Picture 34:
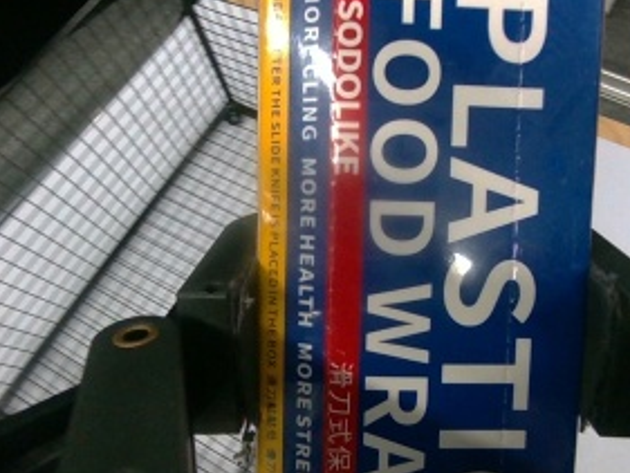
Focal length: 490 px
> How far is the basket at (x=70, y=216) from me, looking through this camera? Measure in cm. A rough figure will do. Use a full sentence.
The basket at (x=70, y=216) is at a depth of 42 centimetres.
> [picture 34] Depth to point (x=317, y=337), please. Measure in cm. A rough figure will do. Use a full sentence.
From where the picture was taken, point (x=317, y=337) is about 7 centimetres away.
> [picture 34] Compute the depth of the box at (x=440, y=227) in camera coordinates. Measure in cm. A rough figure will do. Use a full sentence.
Relative to the camera, the box at (x=440, y=227) sits at a depth of 7 centimetres.
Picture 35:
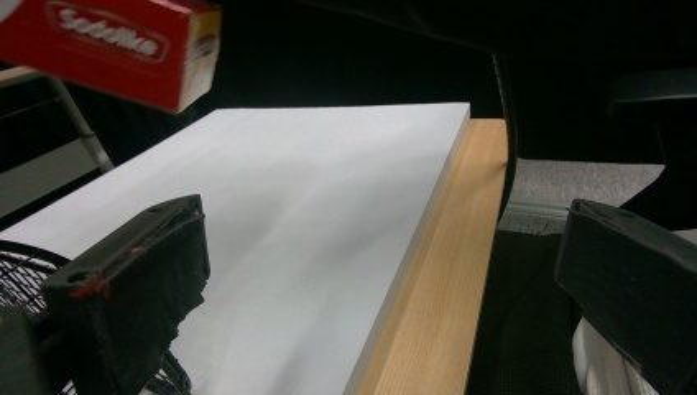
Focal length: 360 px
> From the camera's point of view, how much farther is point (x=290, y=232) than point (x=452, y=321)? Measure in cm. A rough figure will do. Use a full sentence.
Depth-wise, point (x=290, y=232) exceeds point (x=452, y=321) by 9 centimetres.
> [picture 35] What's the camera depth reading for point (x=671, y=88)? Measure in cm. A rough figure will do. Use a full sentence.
Looking through the camera, point (x=671, y=88) is about 33 centimetres away.
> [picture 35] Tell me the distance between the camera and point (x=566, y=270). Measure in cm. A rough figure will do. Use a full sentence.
By my estimate, point (x=566, y=270) is 9 centimetres from the camera.
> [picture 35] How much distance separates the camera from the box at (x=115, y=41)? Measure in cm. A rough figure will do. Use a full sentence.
Looking through the camera, the box at (x=115, y=41) is about 17 centimetres away.
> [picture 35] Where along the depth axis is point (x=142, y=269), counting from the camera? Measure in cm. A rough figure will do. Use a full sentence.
Looking through the camera, point (x=142, y=269) is about 7 centimetres away.
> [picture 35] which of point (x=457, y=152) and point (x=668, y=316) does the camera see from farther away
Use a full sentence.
For point (x=457, y=152) versus point (x=668, y=316), the deeper object is point (x=457, y=152).
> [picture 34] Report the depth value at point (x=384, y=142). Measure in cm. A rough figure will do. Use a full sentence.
Point (x=384, y=142) is at a depth of 7 centimetres.
